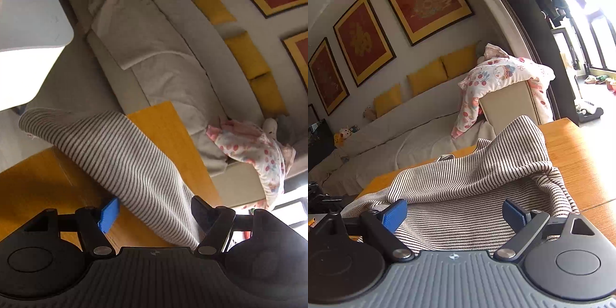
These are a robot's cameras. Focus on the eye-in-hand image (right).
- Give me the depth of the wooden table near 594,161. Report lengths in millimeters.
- 196 millimeters
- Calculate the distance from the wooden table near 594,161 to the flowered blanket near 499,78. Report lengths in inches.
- 22.8 inches
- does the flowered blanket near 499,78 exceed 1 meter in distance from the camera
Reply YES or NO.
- NO
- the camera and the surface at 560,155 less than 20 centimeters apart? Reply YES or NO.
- NO
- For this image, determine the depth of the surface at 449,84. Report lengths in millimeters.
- 1440 millimeters
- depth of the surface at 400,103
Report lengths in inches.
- 67.2 inches
